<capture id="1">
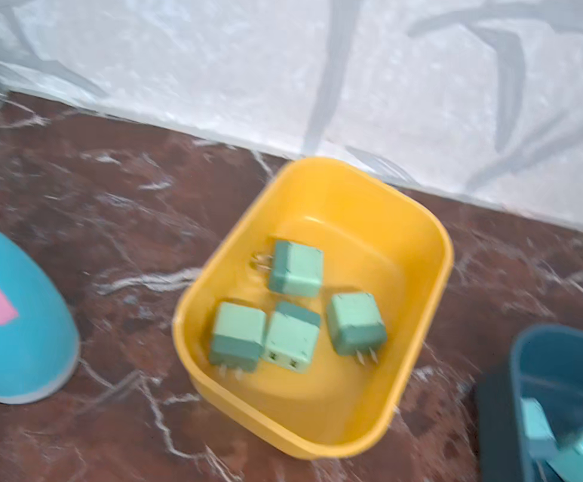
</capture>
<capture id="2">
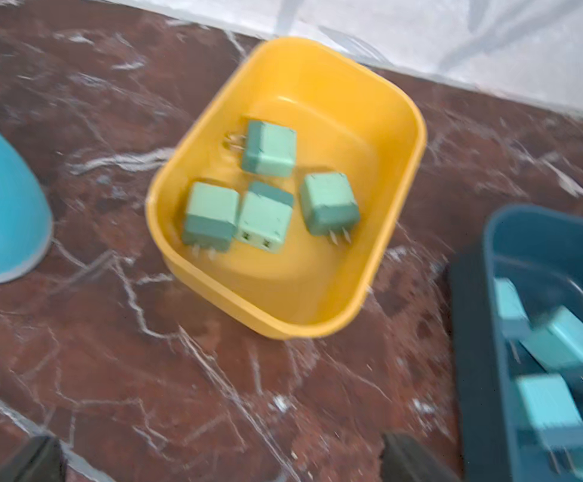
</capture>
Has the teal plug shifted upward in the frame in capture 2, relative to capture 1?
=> Yes
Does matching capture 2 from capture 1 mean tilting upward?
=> No
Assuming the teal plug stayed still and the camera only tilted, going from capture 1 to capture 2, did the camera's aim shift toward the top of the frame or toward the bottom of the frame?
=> Toward the bottom of the frame
